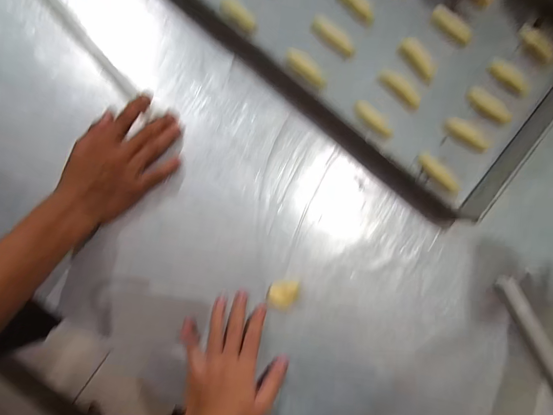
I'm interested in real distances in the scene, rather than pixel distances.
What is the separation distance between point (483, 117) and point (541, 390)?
1.294 ft

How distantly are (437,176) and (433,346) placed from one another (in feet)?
0.777

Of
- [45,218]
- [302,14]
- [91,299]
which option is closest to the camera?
[45,218]

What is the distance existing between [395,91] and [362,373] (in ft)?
1.290

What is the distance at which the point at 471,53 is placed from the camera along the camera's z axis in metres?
0.464

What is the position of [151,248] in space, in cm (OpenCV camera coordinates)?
(-16.6, 5.5, 41.3)

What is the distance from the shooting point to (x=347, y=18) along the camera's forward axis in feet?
1.480

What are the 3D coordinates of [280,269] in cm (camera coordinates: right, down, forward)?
(0.6, 8.4, 42.2)

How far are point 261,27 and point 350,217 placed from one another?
295 millimetres

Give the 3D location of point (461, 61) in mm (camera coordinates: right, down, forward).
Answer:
(279, -219, 462)

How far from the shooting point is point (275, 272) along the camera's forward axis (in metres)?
0.420

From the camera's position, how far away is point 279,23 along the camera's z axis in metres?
0.434

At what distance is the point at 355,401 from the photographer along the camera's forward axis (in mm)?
406

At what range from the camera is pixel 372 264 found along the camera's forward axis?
0.428 m

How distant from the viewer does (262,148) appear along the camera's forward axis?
0.433 m

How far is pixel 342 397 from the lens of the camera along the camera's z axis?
1.328 feet

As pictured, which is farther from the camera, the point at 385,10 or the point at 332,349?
the point at 385,10

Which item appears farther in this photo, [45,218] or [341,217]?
[341,217]

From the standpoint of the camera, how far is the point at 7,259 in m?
0.303

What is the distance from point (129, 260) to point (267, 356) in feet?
0.715

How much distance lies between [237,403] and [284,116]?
36.6 centimetres

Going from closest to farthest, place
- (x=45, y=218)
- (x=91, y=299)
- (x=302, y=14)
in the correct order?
(x=45, y=218) < (x=91, y=299) < (x=302, y=14)
